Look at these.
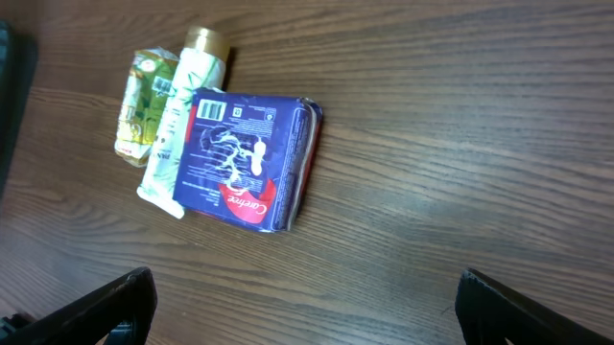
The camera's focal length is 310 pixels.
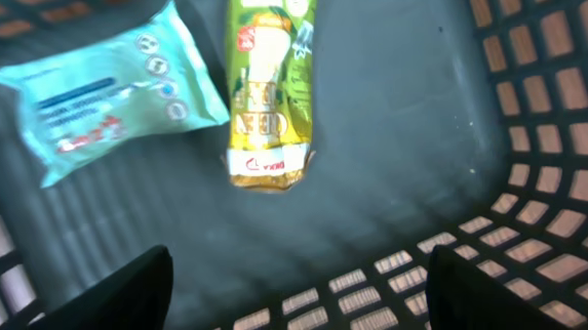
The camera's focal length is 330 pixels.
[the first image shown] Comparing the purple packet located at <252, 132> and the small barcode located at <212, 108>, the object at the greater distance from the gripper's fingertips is the small barcode.
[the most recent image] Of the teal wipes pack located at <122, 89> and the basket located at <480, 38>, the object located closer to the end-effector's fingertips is the teal wipes pack.
